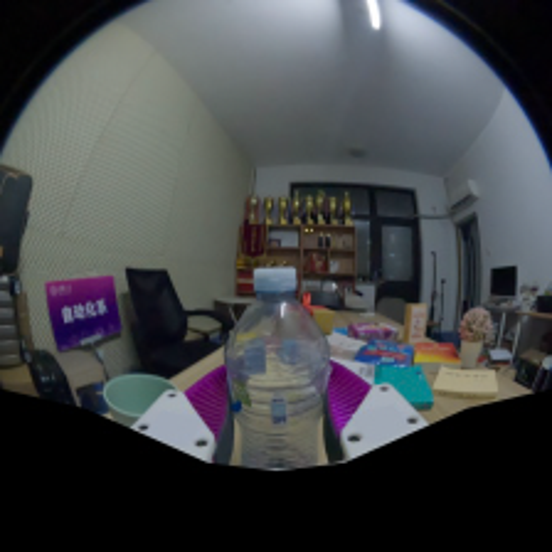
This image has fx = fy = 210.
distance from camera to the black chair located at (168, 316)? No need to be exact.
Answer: approx. 5 feet
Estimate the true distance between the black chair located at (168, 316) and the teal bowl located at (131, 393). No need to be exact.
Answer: approx. 5 feet
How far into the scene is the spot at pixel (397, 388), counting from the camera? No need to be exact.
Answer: approx. 1 foot
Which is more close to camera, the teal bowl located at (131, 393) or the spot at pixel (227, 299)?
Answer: the teal bowl located at (131, 393)
